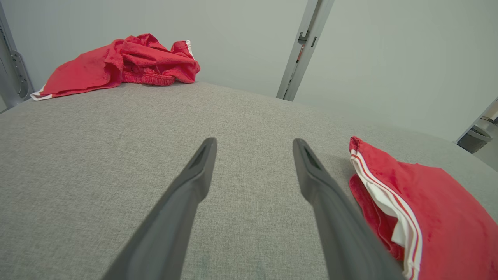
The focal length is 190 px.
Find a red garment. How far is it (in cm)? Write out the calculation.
Position in the image: (134, 60)
Edges: (111, 43), (116, 86)
Span in pixels = √((116 - 111)² + (86 - 43)²) = 43 px
Physical span ≈ 7.8 cm
Distance = focal length · physical span / span in pixels = 190 · 7.8 / 43 = 34.5 cm
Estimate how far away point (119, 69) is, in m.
0.315
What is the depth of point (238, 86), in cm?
73.9
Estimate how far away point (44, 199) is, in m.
0.159
